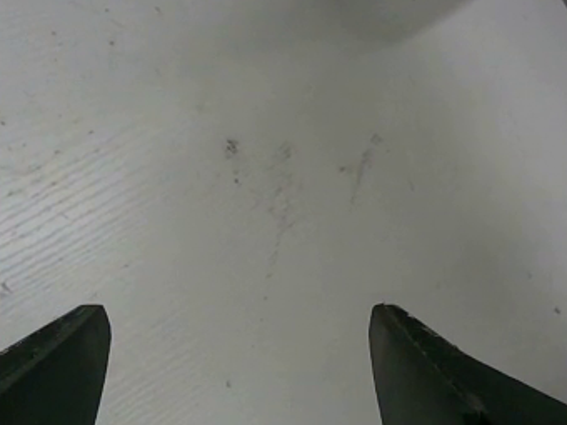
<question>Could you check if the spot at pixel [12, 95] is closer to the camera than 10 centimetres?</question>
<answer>no</answer>
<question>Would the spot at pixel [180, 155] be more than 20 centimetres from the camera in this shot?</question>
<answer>yes</answer>
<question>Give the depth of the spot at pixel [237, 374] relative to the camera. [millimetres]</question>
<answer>287 millimetres</answer>
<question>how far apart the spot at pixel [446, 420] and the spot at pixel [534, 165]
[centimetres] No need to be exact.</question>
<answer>40 centimetres</answer>
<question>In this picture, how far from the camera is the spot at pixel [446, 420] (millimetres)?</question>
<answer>89 millimetres</answer>
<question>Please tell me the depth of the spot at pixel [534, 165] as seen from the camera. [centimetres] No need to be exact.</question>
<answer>46 centimetres</answer>
